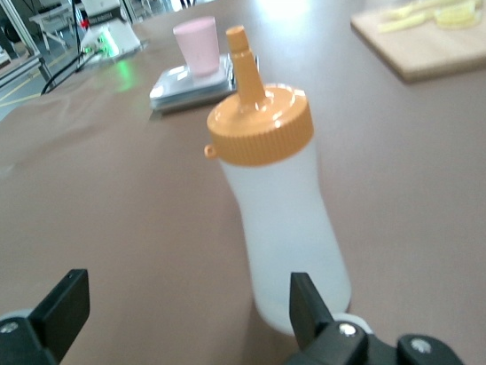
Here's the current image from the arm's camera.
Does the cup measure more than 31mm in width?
yes
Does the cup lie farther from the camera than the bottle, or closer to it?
farther
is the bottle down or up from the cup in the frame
down
